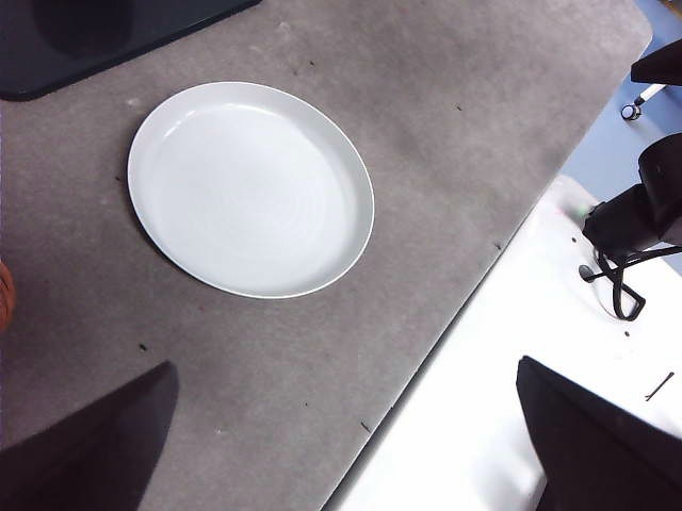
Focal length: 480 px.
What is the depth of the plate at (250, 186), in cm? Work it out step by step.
Physical size: about 19.0 cm
Edge pixels: (136, 133), (365, 247)
Size in the image = sqrt((365 - 136)^2 + (247 - 133)^2) = 256 px
Depth = focal length * physical size / size in the image = 480 * 19.0 / 256 = 35.6 cm
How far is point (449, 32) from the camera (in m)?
0.57
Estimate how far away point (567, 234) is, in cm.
51.2
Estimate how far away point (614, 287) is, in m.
0.51
